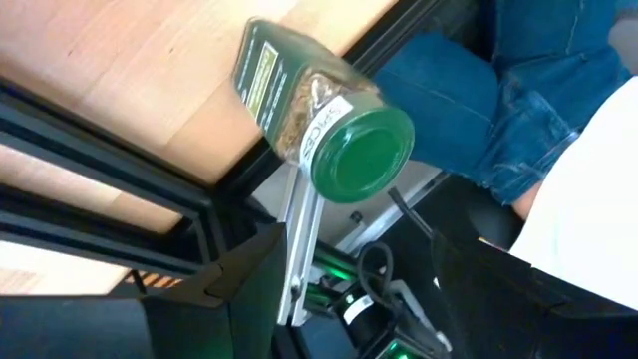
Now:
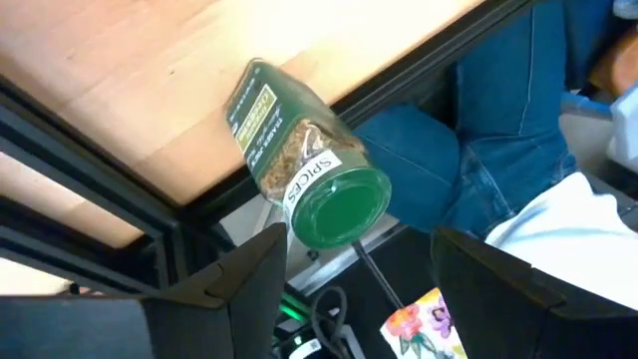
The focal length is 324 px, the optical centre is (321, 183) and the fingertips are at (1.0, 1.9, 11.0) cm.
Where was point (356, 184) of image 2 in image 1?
[372, 129]
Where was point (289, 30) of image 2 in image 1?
out of view
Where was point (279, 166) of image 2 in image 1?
[291, 124]
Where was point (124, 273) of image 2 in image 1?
[172, 255]
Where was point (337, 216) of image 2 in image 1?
[358, 166]
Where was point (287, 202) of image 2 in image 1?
[304, 160]
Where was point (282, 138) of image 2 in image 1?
[289, 94]
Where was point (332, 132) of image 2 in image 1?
[341, 78]
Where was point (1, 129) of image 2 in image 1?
[25, 134]
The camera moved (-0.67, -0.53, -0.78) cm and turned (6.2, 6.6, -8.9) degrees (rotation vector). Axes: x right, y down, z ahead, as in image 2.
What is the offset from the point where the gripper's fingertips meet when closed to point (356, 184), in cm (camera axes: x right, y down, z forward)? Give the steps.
In image 1: (372, 129)
Lens distortion: small
Corrected for the turn = (372, 129) rotated by (-6.2, -6.6, 8.9) degrees = (339, 170)
Shift in x = 339 - 356 = -17 px
Pixels from centre = 339 - 321 = 18 px
Depth = (focal length * move right - pixels from centre * move ahead) / shift = (324 * (-0.67) - 18 * (-0.78)) / (-17) = (-217.08 - (-14.04)) / (-17) = -203.04 / (-17) = 11.9 cm
Right of the camera = (x - centre x) * depth / focal length = (356 - 321) * 11.9 / 324 = 1.3 cm
Down from the camera = (y - centre y) * depth / focal length = (184 - 183) * 11.9 / 324 = 0.0 cm
From the fingertips = (right, down, depth) - fingertips = (1.3, 0.0, 11.9) - (1.0, 1.9, 11.0) = (0.3, -1.9, 0.9) cm
If I closed now, would that point be between the fingertips? no
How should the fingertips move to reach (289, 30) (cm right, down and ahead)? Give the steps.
In image 1: out of view, so can't triangulate
Depth ~ 18.6 cm
Right of the camera = (x - centre x) * depth / focal length = (289 - 321) * 18.6 / 324 = -1.8 cm
Down from the camera = (y - centre y) * depth / focal length = (30 - 183) * 18.6 / 324 = -8.8 cm
From the fingertips = (right, down, depth) - fingertips = (-1.8, -8.8, 18.6) - (1.0, 1.9, 11.0) = (-2.8, -10.7, 7.6) cm
If I closed now, would that point be between the fingertips? no
